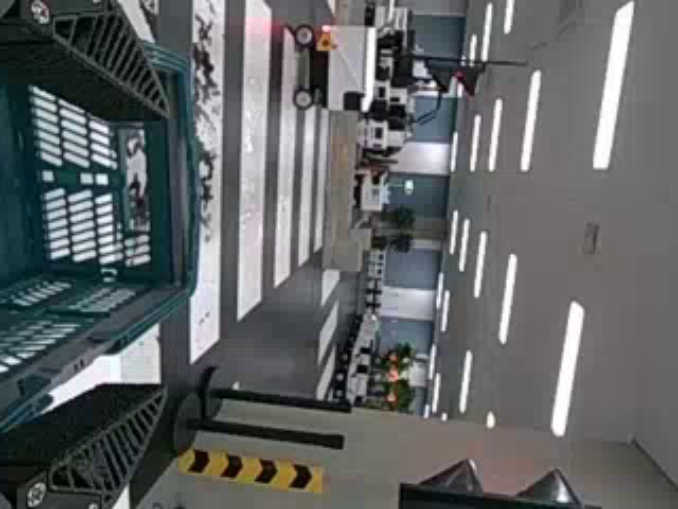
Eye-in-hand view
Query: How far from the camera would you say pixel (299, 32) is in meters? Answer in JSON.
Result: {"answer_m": 4.00}
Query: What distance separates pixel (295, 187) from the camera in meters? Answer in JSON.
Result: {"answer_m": 4.59}
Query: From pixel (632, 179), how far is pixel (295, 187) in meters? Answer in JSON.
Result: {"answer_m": 2.86}
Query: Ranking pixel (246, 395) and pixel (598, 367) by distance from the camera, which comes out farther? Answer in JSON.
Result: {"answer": "pixel (598, 367)"}
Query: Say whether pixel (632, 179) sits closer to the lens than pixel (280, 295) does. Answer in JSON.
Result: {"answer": true}
